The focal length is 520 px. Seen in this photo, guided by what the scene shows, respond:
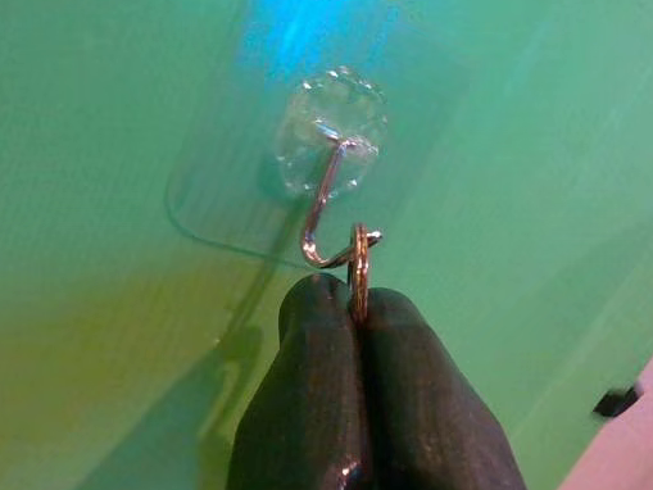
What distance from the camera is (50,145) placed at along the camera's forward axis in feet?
0.289

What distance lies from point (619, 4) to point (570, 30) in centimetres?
1.8

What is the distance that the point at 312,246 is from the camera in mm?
125

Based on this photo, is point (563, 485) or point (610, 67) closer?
point (610, 67)

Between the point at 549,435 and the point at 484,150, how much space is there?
181 mm

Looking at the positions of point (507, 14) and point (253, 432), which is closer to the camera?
point (253, 432)

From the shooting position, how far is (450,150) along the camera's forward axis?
0.135 m

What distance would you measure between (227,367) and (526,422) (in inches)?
6.50

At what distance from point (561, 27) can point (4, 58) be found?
0.414 ft

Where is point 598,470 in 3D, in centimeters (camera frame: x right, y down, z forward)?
(16.8, 13.9, 32.7)

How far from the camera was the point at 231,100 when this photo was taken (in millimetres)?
100

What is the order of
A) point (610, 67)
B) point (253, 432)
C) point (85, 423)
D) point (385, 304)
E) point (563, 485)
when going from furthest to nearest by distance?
point (563, 485) → point (610, 67) → point (85, 423) → point (385, 304) → point (253, 432)

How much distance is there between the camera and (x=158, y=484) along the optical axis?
0.451ft

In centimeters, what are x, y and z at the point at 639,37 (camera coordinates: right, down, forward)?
(9.0, -6.0, 15.3)

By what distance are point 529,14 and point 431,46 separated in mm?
30

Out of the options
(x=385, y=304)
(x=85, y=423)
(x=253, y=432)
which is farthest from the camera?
(x=85, y=423)

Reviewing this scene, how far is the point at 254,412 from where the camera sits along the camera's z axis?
0.223 feet

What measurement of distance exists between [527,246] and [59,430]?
14.5 centimetres

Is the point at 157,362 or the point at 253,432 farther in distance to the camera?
the point at 157,362

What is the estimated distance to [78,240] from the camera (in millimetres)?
98

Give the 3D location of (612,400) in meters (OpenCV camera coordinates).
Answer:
(0.152, 0.083, 0.281)

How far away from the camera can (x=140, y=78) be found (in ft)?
0.296

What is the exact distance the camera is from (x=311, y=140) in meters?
0.112
